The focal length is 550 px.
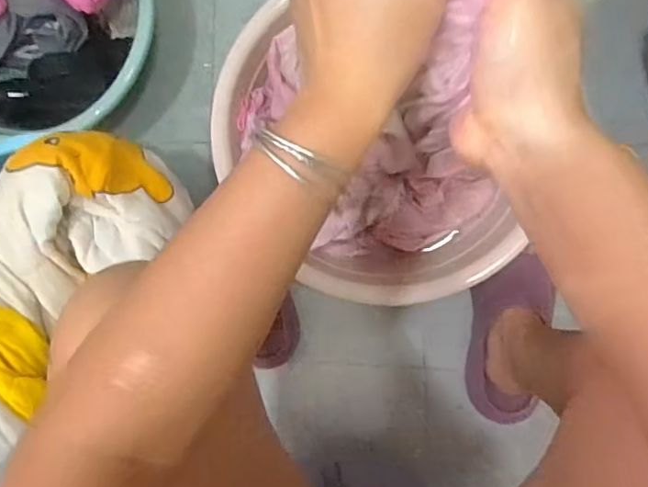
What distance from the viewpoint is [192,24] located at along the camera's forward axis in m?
0.762

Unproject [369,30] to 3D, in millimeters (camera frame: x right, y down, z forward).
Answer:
(21, -98, 249)

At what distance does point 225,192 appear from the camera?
25.5 cm

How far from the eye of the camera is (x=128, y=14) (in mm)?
680

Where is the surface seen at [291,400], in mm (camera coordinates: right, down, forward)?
(-46, 211, 764)

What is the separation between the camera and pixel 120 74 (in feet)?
2.122

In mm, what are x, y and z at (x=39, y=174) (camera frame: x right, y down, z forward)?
(-262, -64, 485)

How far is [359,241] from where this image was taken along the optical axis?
695 millimetres

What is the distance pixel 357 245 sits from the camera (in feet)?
2.281

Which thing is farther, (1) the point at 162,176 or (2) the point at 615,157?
(1) the point at 162,176

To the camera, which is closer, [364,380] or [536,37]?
[536,37]

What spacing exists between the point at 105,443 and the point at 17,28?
0.556 m

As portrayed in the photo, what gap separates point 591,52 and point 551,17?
0.605m

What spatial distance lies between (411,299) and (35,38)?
530 mm

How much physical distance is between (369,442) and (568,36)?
0.641 metres

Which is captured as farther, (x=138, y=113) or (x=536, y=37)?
(x=138, y=113)

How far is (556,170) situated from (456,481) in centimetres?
61.1

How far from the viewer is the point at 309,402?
767mm

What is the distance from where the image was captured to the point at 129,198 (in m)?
0.541

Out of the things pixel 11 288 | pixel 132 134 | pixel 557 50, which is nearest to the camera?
pixel 557 50

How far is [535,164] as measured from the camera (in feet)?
0.807

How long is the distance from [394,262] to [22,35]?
20.44 inches

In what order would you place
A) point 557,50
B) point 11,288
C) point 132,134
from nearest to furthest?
point 557,50
point 11,288
point 132,134
